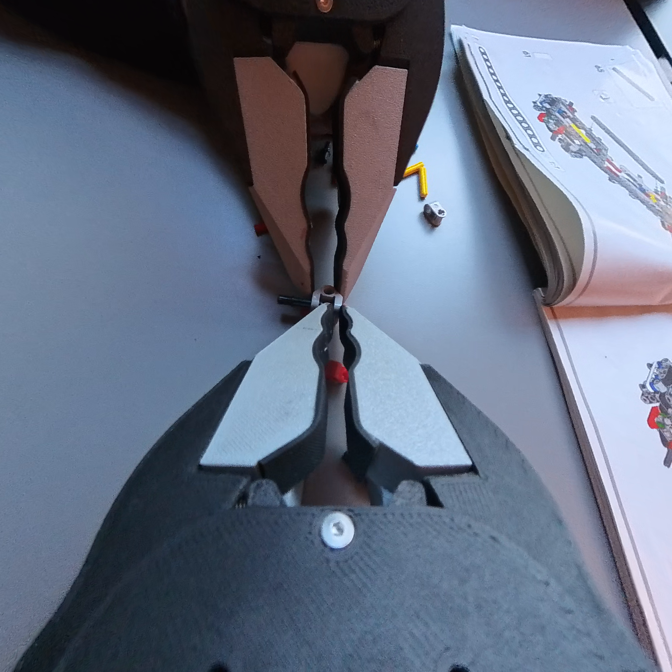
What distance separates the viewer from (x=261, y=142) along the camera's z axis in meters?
0.114

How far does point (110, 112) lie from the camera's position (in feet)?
0.598

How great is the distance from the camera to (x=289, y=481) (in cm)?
7.0

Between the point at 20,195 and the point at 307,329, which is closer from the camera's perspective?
the point at 307,329

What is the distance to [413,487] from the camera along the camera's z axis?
0.196 feet

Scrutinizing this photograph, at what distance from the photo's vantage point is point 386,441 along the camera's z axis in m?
0.070

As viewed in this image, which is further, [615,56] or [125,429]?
[615,56]

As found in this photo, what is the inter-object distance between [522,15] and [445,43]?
104 millimetres

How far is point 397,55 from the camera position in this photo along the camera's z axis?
0.108 meters

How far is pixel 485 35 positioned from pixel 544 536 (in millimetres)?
377

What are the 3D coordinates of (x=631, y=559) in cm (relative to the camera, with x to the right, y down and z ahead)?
(14.4, 10.9, 13.8)

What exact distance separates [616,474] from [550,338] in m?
0.077

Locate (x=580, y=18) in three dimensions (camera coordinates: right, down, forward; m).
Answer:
(0.245, -0.319, 0.283)

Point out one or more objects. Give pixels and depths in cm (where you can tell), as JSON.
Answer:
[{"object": "small grey connector", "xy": [434, 214], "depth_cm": 18.2}, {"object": "yellow angled beam", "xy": [424, 183], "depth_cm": 19.1}, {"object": "red pin", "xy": [259, 229]}]

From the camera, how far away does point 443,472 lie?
64 millimetres

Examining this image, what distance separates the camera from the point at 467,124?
0.221 meters

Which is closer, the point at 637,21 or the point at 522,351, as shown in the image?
the point at 522,351

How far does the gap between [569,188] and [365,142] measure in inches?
5.30
